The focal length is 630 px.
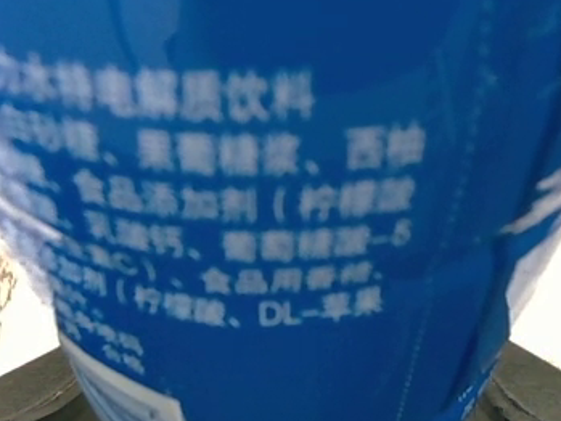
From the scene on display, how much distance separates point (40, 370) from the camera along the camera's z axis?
0.095 m

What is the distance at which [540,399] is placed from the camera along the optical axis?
80 mm

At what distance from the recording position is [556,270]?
0.220m

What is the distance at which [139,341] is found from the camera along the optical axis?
0.196ft

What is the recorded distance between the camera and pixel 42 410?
0.078 meters

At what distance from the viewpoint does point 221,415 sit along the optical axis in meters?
0.064

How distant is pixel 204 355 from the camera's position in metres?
0.058

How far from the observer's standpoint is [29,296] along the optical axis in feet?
0.789

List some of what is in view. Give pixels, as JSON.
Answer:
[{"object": "held bottle", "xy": [290, 224]}]
